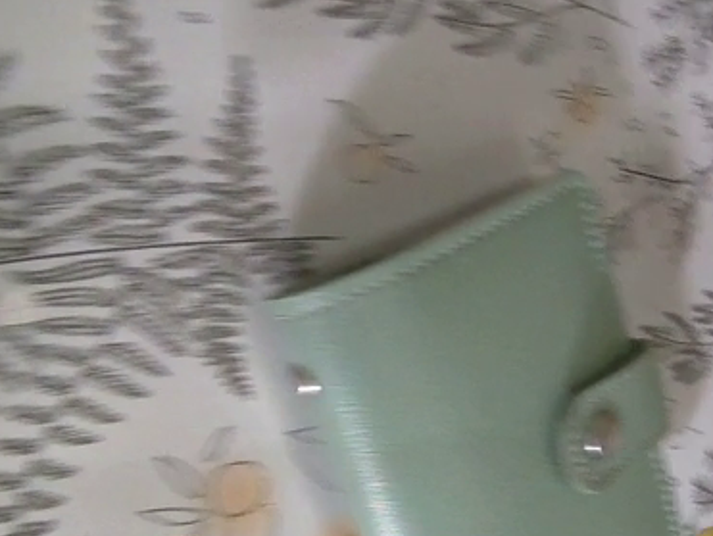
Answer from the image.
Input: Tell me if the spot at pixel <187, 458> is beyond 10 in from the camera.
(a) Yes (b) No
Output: (b)
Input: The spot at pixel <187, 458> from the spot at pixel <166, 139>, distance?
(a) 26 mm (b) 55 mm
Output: (b)
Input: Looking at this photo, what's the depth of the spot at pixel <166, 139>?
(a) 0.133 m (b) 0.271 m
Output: (a)
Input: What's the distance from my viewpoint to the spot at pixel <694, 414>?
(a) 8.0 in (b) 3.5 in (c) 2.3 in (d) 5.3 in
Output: (a)
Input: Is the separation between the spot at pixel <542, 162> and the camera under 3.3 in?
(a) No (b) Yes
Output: (a)
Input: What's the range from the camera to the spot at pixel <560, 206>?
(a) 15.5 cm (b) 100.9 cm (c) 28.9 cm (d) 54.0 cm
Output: (a)
